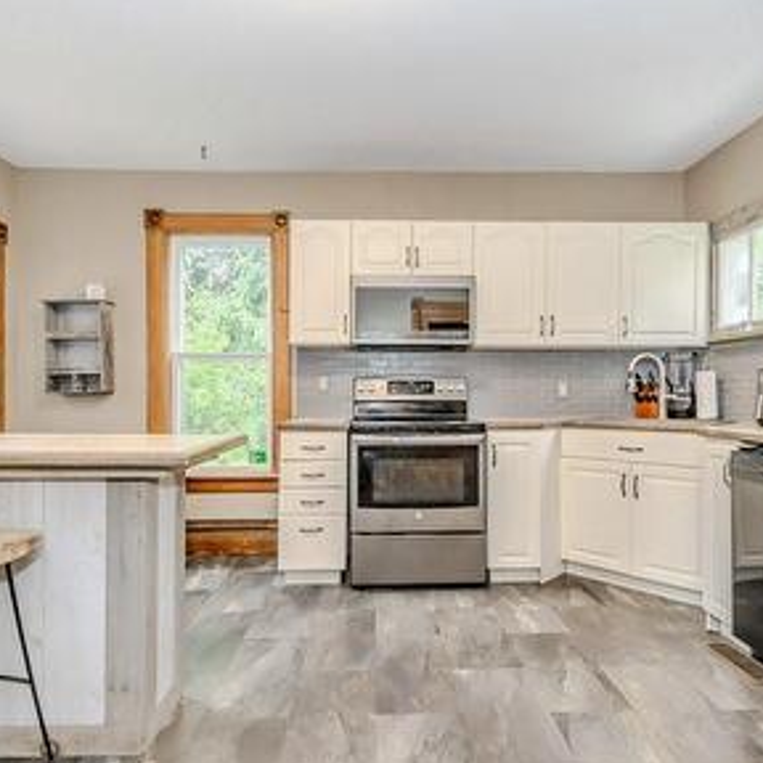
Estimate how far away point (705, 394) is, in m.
4.508
